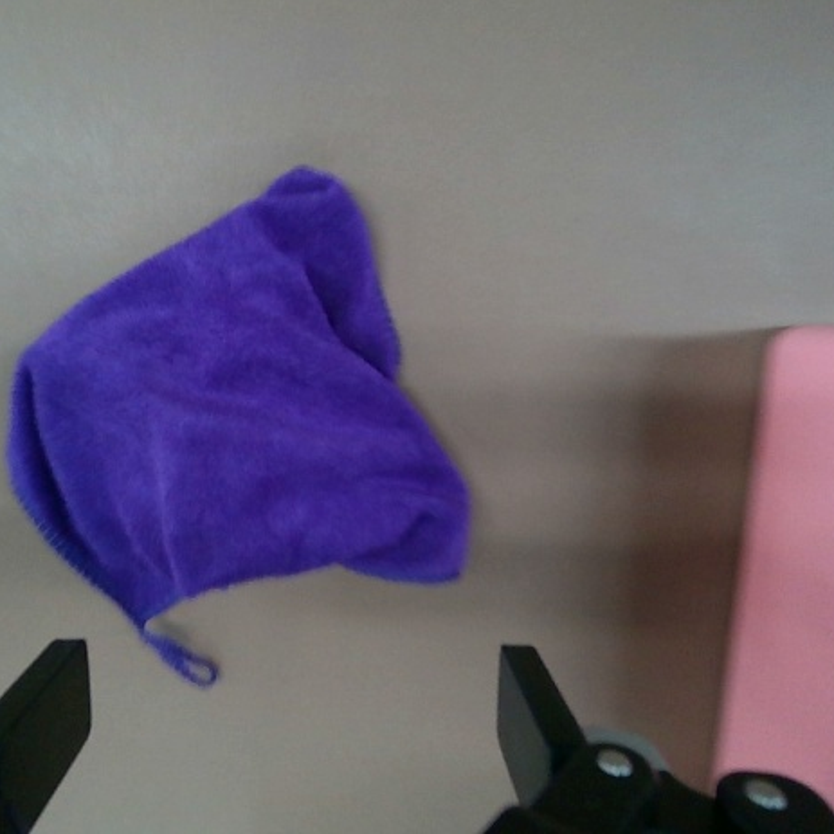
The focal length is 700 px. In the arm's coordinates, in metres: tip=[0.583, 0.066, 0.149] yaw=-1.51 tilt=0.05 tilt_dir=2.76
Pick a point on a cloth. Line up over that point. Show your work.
Cloth: at (217, 433)
Going straight down, the gripper lands at: (324, 495)
Error right in the image ≈ -0.042 m
Error up in the image ≈ 0.029 m
Image right, in the arm's axes = (cos(yaw), sin(yaw)) = (cos(-1.51), sin(-1.51)) = (0.061, -0.998)
Image up, in the arm's axes = (-sin(yaw), cos(yaw)) = (0.998, 0.061)
Move = error right * image right + error up * image up = -0.042 * (0.061, -0.998) + 0.029 * (0.998, 0.061) = (0.026, 0.044) m
Goal = tip + move = (0.583, 0.066) + (0.026, 0.044) = (0.609, 0.110) m
Distance to move = sqrt(0.026^2 + 0.044^2) = 0.051 m
Lined up before the move (within 0.02 m)? 0.051 >= 0.02, so no
